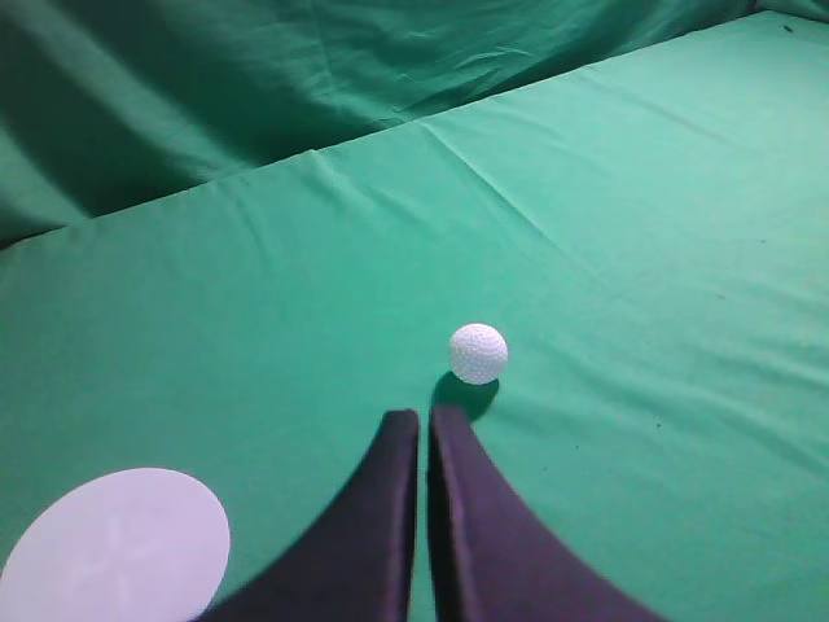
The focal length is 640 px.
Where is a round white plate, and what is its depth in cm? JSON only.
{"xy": [134, 547], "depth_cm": 36.1}
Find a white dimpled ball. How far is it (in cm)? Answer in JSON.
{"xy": [479, 353], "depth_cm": 40.7}
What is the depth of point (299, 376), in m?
0.456
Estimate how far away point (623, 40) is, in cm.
85.2
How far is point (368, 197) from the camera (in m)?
0.632
